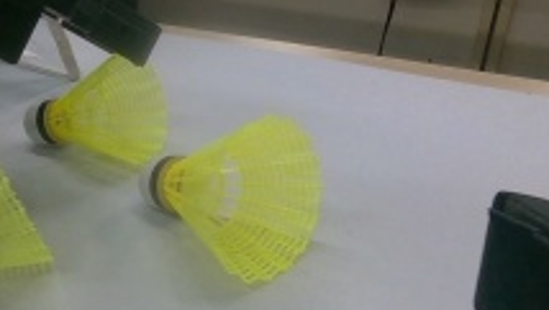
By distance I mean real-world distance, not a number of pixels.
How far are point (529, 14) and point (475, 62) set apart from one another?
0.163 metres

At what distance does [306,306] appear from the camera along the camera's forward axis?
0.212 metres

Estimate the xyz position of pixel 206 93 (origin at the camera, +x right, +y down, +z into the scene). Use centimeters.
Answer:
(-5.1, -4.5, 41.0)

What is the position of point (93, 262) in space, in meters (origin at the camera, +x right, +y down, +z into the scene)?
(-0.076, 0.046, 0.225)

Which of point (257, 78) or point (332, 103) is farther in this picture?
point (257, 78)

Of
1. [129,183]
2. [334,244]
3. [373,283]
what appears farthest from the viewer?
[129,183]

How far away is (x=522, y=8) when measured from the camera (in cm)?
151.2

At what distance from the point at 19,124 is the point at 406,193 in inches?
9.46

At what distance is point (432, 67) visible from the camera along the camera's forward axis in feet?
1.793

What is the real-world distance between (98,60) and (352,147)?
25.5 cm

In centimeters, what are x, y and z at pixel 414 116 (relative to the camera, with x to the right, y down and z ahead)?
(8.8, -2.4, 38.3)

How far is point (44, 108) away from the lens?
303mm

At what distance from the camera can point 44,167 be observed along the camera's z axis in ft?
0.972

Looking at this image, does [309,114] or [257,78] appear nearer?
[309,114]

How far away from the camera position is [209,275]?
22.4 cm

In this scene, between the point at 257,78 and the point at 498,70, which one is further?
the point at 498,70

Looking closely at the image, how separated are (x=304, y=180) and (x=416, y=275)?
58 mm

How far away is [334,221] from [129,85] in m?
0.138

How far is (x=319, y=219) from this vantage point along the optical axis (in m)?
0.267

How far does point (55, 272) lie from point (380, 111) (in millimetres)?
247

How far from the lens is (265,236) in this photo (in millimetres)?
244

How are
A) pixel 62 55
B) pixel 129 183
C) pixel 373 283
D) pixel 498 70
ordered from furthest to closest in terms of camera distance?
pixel 498 70
pixel 62 55
pixel 129 183
pixel 373 283

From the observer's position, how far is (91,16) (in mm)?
248
